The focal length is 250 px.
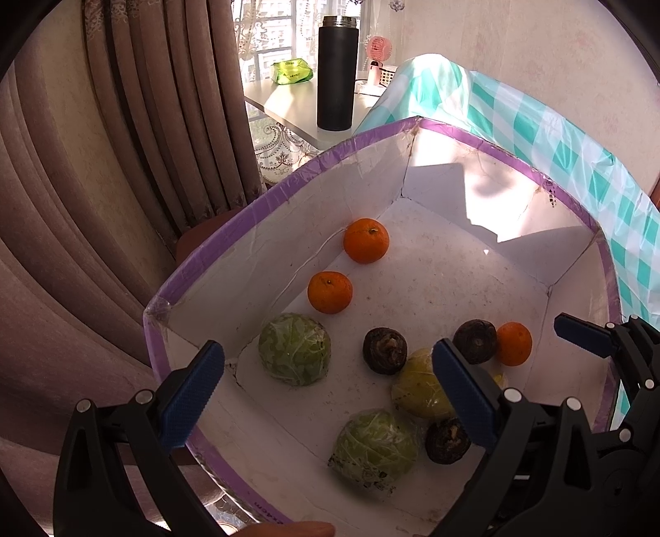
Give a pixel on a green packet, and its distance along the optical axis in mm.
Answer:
(292,72), 642 mm

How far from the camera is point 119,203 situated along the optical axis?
399mm

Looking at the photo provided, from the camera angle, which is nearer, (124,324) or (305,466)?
(305,466)

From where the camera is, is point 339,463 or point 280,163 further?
point 280,163

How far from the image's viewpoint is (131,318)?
0.26 m

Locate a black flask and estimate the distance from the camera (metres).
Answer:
[337, 74], 0.320 metres

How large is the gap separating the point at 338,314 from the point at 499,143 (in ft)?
1.25

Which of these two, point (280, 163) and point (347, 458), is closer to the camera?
point (347, 458)

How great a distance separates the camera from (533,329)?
0.21 metres

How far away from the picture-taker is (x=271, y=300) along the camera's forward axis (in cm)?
21.2

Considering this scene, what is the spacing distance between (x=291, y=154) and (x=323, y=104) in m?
0.80

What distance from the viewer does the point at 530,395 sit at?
0.16 metres

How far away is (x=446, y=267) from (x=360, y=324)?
0.382 feet

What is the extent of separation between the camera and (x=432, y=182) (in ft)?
0.91

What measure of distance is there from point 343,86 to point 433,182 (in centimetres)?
23.0

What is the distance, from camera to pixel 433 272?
9.94 inches

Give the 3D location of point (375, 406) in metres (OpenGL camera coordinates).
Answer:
(0.037, -0.107, -0.180)

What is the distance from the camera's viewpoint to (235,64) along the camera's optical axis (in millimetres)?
446

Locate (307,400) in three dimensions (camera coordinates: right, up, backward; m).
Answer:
(-0.017, -0.102, -0.184)

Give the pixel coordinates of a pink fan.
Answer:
(378,52)
